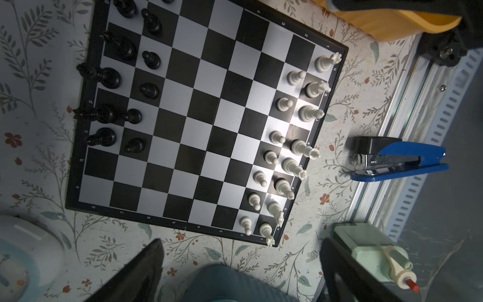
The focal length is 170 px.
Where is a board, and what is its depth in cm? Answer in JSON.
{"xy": [229, 47], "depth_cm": 19.6}
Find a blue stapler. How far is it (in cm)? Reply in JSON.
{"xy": [391, 158], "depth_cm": 25.4}
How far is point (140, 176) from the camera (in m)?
0.21
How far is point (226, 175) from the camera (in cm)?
22.6
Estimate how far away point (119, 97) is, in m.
0.19
